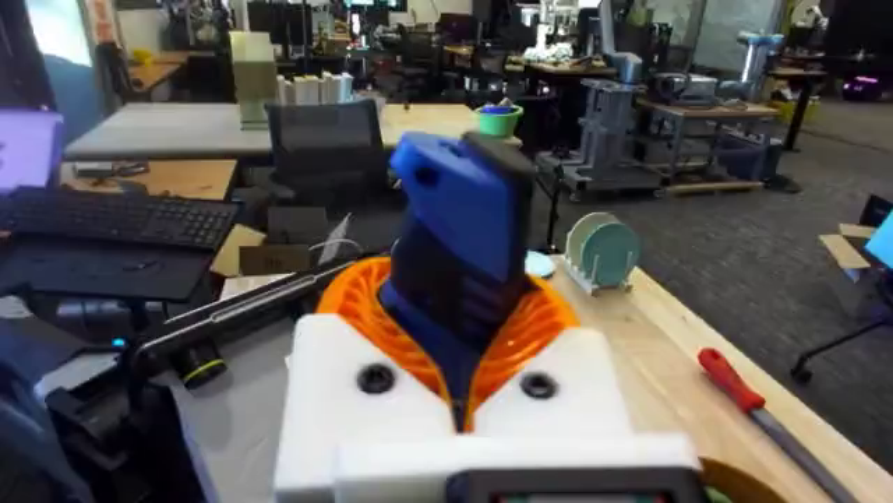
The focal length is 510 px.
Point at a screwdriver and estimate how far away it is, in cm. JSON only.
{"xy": [727, 379], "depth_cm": 67.1}
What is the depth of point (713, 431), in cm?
61.7
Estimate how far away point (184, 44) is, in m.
4.87
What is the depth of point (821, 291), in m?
2.92
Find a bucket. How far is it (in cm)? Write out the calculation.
Position in the image: (497, 118)
Endpoints: (479, 122), (517, 121)
Apparent size = sqrt((517 - 479)^2 + (122 - 121)^2) = 38 px
True size ≈ 21.0 cm
Depth = focal length * true size / apparent size = 510 * 21.0 / 38 = 281.8 cm
